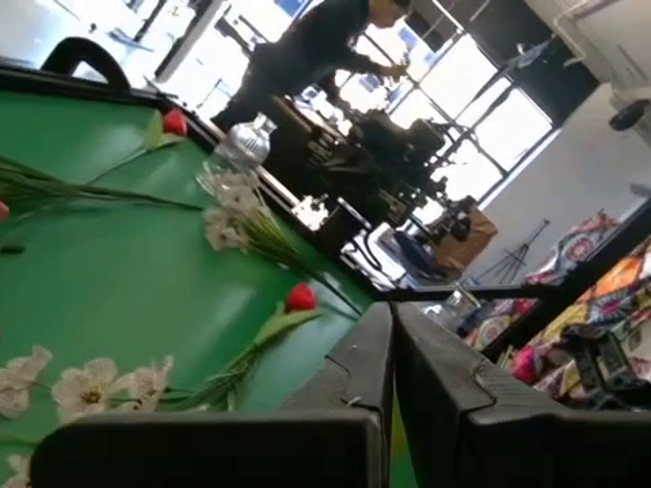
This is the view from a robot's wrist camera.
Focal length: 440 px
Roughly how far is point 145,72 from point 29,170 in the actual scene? The distance from point 145,72 to point 29,170 is 400.7 centimetres.
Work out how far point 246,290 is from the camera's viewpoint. Point 246,290 appears at a camera distance of 48.1 centimetres.
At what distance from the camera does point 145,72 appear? Measured from the camera, point 145,72 is 387.5 centimetres away.
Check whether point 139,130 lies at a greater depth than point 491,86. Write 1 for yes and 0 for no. 0
